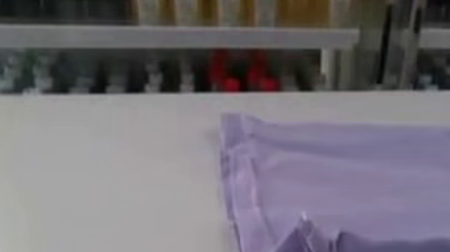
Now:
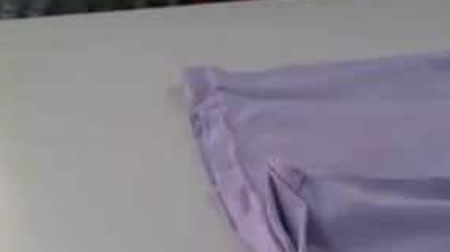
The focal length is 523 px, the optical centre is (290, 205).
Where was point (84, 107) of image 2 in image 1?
[75, 219]
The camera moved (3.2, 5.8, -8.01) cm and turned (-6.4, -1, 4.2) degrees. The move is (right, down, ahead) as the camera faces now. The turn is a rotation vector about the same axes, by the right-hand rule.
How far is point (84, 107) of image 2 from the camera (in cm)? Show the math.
In image 1: (75, 219)
Lens distortion: small
Corrected for the turn = (75, 219) rotated by (6.4, 1, -4.2) degrees = (85, 176)
Disparity in y = 176 - 107 = 69 px
Pixels from centre = 176 - 205 = -29 px
Depth = (focal length * move down - pixels from centre * move ahead) / disparity = (523 * 5.8 - (-29) * (-8.01)) / 69 = (3033.4 - 232.29) / 69 = 2801.11 / 69 = 40.6 cm
